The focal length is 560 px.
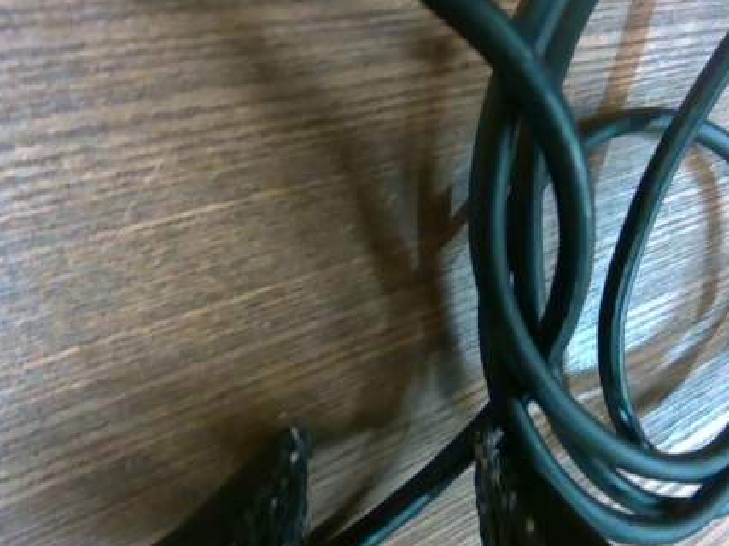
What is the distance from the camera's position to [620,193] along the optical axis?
123mm

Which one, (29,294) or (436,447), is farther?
(436,447)

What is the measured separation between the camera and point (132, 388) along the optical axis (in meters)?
0.09

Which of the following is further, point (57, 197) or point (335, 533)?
point (335, 533)

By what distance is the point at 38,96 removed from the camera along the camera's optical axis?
0.07 m

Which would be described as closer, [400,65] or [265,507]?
[265,507]

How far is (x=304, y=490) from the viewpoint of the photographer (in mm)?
96

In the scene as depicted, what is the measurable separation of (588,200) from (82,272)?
7.9 cm

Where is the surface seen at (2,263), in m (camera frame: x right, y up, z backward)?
(-0.048, 0.001, -0.076)

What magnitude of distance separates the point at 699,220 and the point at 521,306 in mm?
72

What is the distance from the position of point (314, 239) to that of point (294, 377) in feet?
0.08

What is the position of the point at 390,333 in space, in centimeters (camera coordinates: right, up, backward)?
(0.5, -1.1, -10.4)

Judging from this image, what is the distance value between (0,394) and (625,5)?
13.4 centimetres

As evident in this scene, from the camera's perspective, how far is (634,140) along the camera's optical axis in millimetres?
122

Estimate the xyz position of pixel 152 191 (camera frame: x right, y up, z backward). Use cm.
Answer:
(-3.1, 1.2, -8.2)

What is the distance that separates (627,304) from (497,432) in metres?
0.05

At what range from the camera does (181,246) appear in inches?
3.36

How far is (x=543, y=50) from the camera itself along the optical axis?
90mm

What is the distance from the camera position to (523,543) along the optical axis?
2.60 inches

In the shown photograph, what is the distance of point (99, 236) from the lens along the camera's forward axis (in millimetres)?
80

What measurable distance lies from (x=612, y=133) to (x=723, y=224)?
0.174 feet
